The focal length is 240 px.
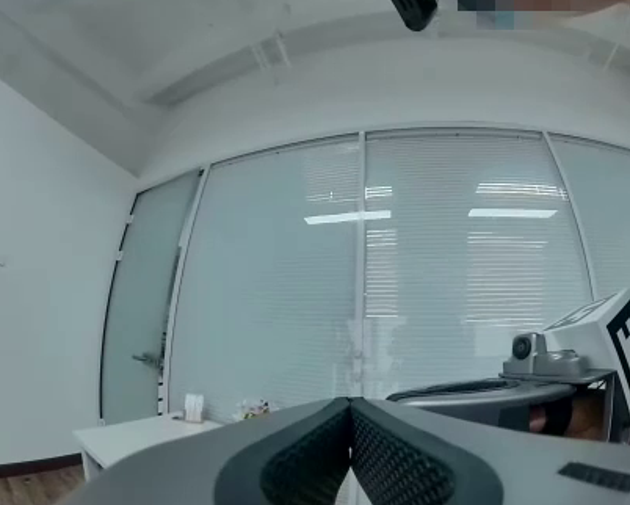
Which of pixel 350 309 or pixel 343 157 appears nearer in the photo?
pixel 350 309

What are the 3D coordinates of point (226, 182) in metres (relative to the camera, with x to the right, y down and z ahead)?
(-0.593, -0.470, 1.556)

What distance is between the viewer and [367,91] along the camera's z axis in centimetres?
143.3

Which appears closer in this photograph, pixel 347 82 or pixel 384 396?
pixel 384 396

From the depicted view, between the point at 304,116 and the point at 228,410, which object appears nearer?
the point at 228,410

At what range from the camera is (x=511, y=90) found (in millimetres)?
1091

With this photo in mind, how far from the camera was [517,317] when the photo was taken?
714mm

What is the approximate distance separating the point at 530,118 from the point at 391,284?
1.331 m

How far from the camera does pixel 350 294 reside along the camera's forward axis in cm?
100.7

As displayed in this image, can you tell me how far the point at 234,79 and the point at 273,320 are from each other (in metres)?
2.411

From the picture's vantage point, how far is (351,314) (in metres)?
0.974

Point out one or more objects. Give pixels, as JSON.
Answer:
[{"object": "table", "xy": [143, 435]}]

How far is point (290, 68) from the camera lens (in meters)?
1.853

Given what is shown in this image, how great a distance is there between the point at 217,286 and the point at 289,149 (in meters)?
0.927

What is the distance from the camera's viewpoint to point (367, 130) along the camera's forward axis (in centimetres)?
128.6

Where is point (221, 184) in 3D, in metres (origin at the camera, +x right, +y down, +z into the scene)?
(-0.631, -0.465, 1.570)

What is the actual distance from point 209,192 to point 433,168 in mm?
1403

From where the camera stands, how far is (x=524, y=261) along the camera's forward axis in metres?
0.778
